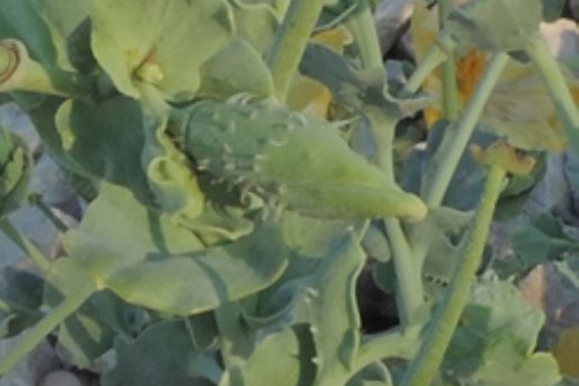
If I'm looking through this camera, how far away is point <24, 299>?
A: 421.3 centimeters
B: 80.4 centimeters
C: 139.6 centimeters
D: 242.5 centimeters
B
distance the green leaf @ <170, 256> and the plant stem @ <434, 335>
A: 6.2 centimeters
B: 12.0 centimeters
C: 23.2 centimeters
A
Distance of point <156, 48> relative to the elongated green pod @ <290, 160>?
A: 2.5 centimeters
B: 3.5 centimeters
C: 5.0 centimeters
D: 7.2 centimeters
C
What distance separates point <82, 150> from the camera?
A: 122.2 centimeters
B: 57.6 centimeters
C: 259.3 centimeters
B
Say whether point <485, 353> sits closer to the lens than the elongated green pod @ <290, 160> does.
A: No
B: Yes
A
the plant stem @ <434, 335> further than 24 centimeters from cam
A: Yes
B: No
A
